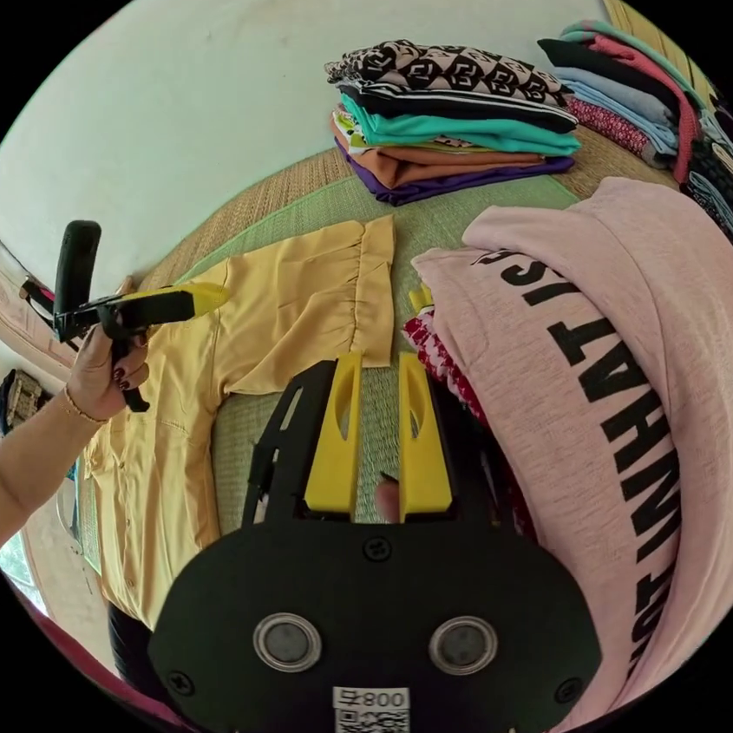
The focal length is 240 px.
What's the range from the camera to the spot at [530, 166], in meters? 0.317
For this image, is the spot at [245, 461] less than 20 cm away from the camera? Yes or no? No.
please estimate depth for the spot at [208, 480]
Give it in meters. 0.263
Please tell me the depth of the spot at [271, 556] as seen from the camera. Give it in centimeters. 4.3
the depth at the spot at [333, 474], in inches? 2.6
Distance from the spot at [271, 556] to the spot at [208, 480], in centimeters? 30.8
